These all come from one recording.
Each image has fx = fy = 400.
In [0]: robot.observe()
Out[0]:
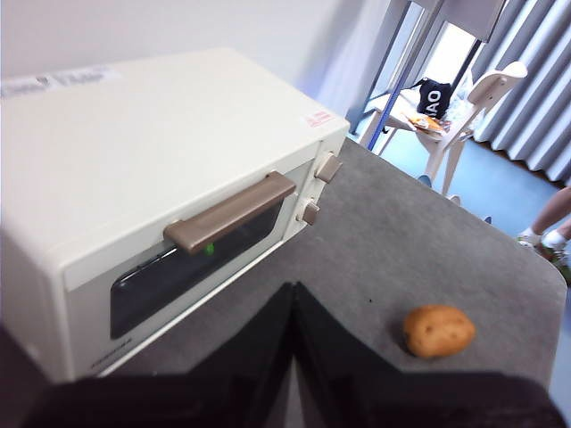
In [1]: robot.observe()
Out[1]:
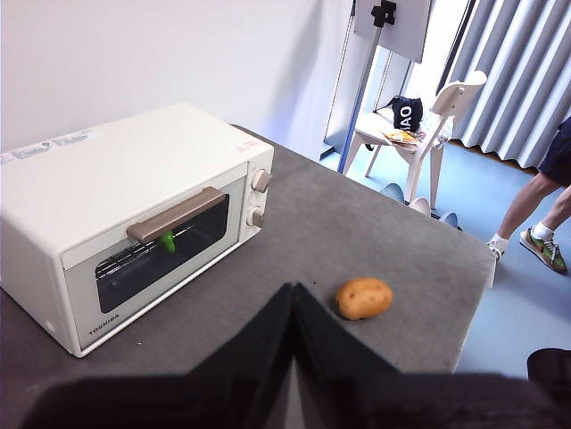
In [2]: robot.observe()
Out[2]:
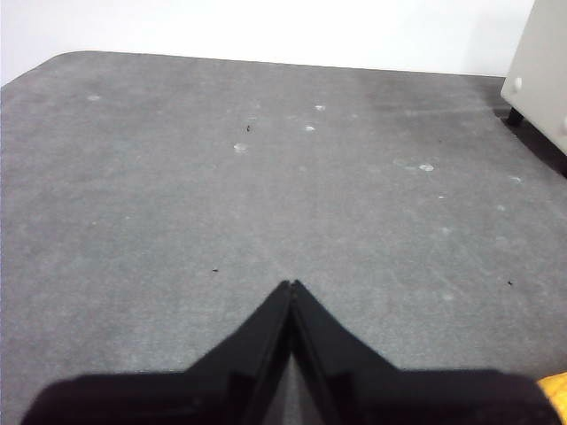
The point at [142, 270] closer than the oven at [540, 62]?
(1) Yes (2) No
(1) Yes
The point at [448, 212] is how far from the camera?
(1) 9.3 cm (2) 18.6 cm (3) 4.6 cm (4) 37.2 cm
(4) 37.2 cm
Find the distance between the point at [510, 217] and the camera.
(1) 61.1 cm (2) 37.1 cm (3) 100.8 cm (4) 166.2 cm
(2) 37.1 cm
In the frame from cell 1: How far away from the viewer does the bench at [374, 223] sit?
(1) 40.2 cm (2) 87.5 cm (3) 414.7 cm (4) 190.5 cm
(2) 87.5 cm
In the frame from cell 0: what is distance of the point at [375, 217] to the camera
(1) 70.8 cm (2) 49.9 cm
(1) 70.8 cm
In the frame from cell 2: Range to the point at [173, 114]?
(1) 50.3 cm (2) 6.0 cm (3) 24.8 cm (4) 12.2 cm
(1) 50.3 cm
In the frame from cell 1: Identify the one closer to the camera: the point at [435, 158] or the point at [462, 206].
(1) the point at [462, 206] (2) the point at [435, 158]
(2) the point at [435, 158]
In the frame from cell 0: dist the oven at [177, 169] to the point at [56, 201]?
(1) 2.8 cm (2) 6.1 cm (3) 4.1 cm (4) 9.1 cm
(4) 9.1 cm
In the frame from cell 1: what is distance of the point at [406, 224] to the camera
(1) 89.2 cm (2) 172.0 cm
(1) 89.2 cm
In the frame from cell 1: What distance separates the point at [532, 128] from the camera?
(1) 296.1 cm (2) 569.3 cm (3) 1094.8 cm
(1) 296.1 cm
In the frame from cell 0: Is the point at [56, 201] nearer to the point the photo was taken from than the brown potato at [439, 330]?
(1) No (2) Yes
(2) Yes
